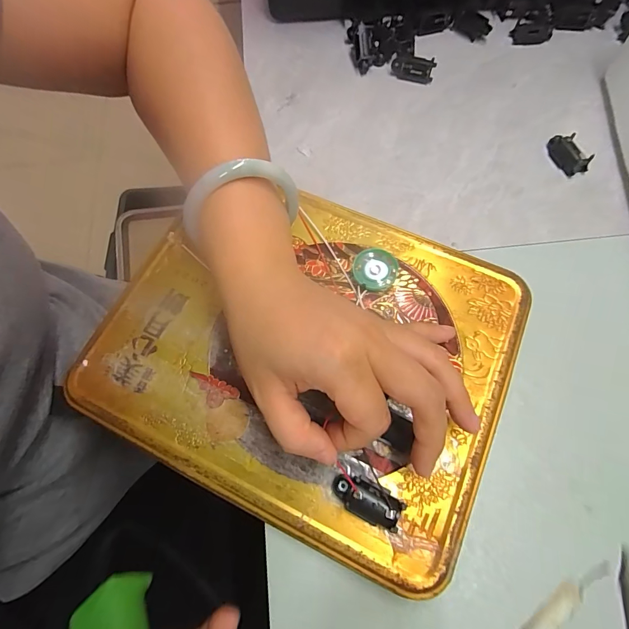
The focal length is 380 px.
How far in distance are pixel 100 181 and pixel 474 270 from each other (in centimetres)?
177.6

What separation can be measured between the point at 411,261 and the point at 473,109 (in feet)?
0.53

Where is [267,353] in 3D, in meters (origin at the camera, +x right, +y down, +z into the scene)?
(-0.021, 0.018, 0.173)

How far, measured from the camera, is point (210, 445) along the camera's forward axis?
210 millimetres

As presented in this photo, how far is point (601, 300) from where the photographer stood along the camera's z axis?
248mm

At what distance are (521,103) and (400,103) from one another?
9.9cm

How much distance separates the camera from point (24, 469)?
0.930 ft

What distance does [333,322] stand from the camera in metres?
0.17

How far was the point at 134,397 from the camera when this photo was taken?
0.22 meters

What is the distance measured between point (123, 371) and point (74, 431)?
12.1 cm

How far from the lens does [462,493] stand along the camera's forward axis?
19.5 centimetres

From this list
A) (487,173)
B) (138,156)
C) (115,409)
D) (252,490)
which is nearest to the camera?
(252,490)

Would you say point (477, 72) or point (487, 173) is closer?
point (487, 173)

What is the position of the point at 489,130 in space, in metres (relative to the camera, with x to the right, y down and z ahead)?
(0.140, -0.147, 0.305)

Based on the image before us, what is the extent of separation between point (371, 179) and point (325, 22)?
0.637ft

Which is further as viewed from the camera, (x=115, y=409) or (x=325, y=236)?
(x=325, y=236)

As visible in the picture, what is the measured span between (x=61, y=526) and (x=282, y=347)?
27.6 centimetres

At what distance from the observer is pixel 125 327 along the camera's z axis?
0.24 meters

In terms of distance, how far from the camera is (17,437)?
0.25 meters

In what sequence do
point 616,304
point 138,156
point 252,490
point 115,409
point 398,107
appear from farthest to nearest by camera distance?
point 138,156 → point 398,107 → point 616,304 → point 115,409 → point 252,490

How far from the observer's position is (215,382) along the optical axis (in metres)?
0.22

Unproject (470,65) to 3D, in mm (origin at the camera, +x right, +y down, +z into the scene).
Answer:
(139, -221, 339)
